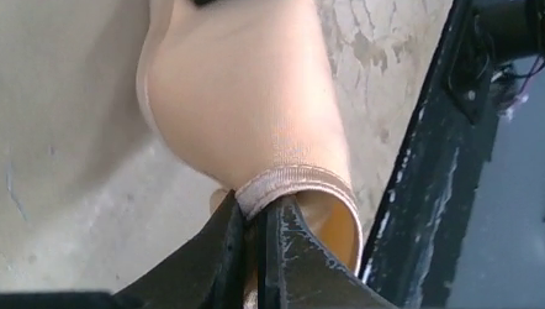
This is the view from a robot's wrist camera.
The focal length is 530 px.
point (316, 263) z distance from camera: 9.4 cm.
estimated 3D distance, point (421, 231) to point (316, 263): 38.9 cm.
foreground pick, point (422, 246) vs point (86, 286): Point (86, 286).
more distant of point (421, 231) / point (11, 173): Point (421, 231).
